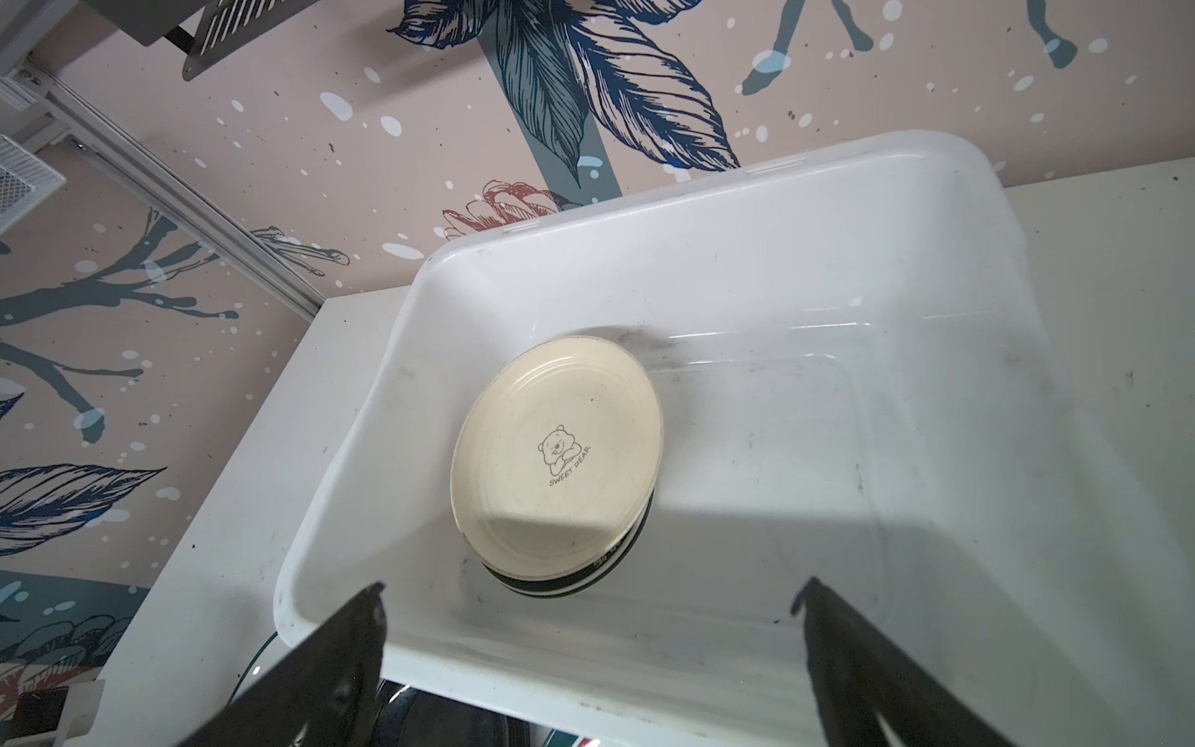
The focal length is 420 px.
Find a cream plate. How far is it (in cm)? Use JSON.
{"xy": [557, 452], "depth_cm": 36.5}
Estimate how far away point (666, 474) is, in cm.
35.7
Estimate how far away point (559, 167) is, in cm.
48.3
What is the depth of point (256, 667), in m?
0.418
